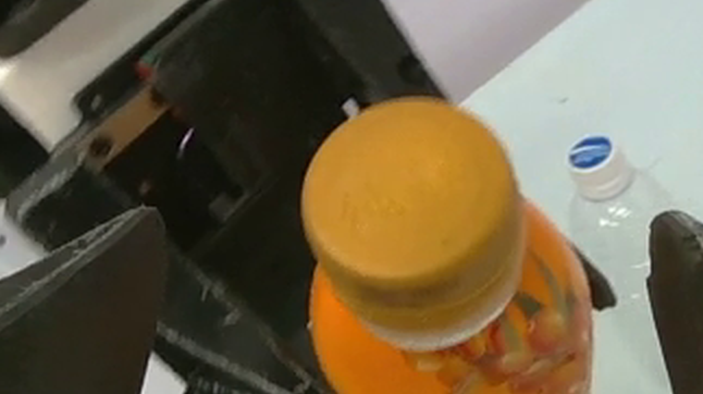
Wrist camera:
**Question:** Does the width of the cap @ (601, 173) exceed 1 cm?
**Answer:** yes

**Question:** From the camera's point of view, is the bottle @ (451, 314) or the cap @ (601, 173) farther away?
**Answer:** the cap

